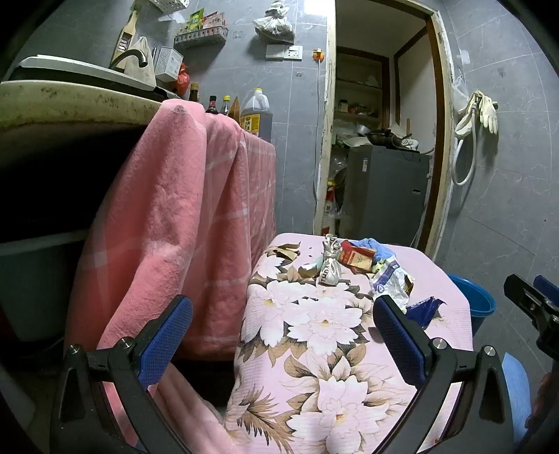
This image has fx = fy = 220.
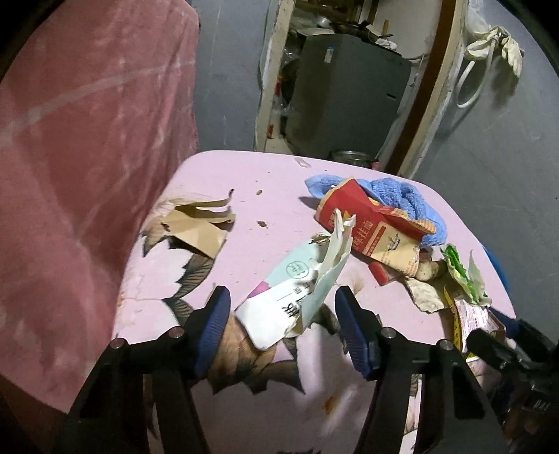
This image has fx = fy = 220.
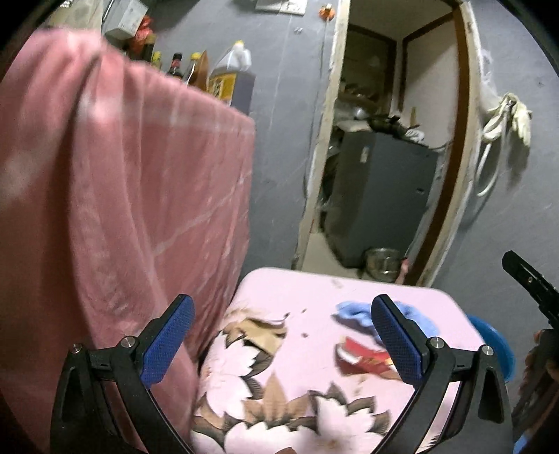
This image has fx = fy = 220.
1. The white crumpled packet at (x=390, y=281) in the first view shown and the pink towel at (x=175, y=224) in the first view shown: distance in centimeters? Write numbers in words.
thirty-three centimetres
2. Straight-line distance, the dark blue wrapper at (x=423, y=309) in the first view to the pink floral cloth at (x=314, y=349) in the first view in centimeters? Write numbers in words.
eighteen centimetres
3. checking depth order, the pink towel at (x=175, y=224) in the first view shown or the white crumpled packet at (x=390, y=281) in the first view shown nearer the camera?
the pink towel
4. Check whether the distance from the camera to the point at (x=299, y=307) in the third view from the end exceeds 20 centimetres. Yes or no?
yes
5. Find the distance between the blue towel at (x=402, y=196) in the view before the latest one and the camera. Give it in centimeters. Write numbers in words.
eighteen centimetres
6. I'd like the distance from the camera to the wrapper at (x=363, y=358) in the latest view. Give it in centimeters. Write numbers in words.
twenty centimetres
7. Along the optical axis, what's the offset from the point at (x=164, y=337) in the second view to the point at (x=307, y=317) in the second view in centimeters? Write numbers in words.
four centimetres
